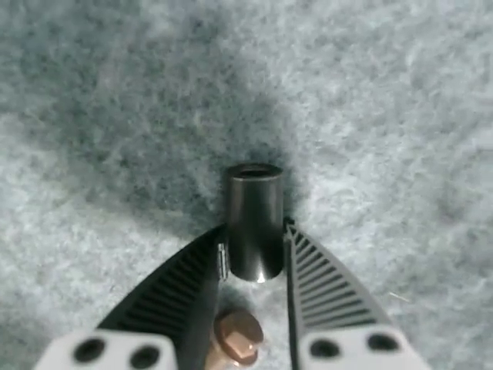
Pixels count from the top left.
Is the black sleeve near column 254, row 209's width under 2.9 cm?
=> Yes.
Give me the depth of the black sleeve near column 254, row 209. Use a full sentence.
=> The black sleeve near column 254, row 209 is at a depth of 10.1 cm.
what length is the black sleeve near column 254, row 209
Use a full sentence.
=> In the real world, the longest dimension of the black sleeve near column 254, row 209 is about 3.7 cm.
